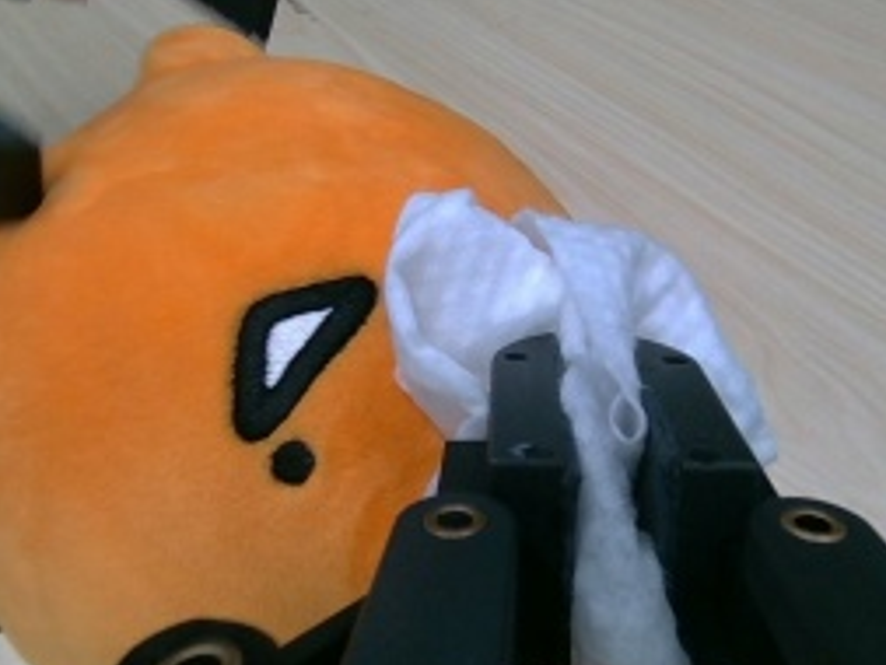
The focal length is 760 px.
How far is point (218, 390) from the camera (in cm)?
10.6
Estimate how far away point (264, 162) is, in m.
0.138
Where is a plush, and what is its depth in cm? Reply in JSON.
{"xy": [159, 421], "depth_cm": 10.5}
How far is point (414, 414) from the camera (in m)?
0.111
